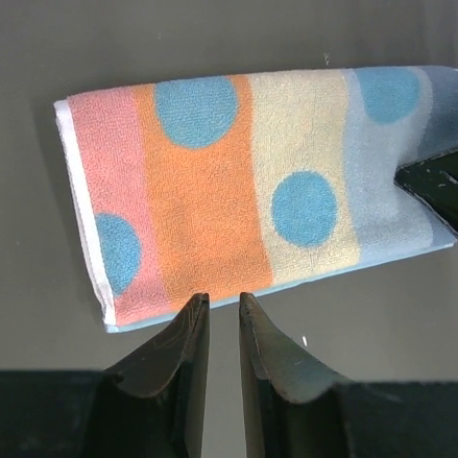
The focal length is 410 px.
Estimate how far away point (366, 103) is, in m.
0.243
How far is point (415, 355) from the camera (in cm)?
32.5
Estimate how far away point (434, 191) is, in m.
0.247
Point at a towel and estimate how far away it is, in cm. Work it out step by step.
Pixel: (220, 187)
Edges: (259, 74), (300, 282)
Span in pixels = sqrt((300 - 259)^2 + (282 - 74)^2) = 212 px
Real span: about 12.3 cm
Depth = focal length * real span / span in pixels = 410 * 12.3 / 212 = 23.8 cm
